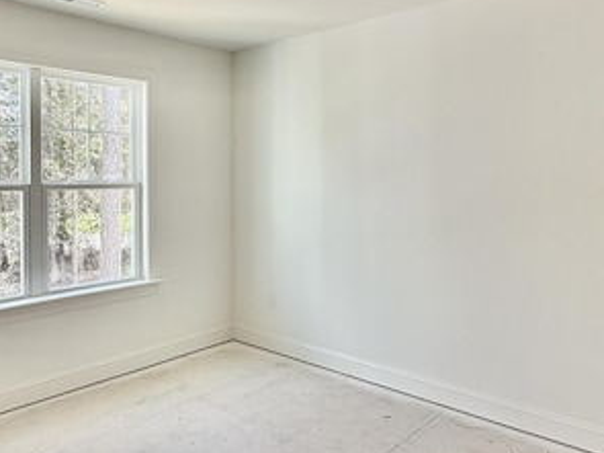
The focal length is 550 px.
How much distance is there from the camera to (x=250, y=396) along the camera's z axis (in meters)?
3.48

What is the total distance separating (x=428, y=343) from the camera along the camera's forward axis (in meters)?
3.50

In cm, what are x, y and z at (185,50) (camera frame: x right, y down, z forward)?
(-92, -137, 404)

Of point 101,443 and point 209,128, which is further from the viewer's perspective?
point 209,128

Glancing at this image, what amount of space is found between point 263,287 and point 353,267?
2.99ft

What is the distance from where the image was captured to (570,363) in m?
2.98

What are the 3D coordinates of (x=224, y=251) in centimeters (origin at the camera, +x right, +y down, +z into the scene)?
(-67, 19, 452)

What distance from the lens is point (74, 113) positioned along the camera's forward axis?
349 centimetres

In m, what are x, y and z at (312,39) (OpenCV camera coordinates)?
(0.06, -1.36, 3.87)

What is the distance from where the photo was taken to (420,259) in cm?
348

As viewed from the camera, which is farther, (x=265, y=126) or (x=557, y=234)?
(x=265, y=126)

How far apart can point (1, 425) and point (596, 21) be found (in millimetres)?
3782

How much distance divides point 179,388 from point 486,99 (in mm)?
2589

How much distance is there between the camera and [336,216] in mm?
3870

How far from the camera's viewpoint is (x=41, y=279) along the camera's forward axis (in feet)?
11.0

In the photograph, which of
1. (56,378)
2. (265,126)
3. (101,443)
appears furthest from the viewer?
(265,126)

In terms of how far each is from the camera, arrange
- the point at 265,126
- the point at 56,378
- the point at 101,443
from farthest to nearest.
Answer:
the point at 265,126 > the point at 56,378 > the point at 101,443

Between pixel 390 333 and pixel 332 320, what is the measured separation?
462 millimetres

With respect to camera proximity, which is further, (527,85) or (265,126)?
(265,126)

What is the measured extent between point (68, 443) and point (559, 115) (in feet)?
9.99

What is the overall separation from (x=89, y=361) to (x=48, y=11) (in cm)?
227

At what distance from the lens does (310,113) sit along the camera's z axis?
12.9ft

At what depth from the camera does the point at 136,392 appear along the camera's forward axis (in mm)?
3498
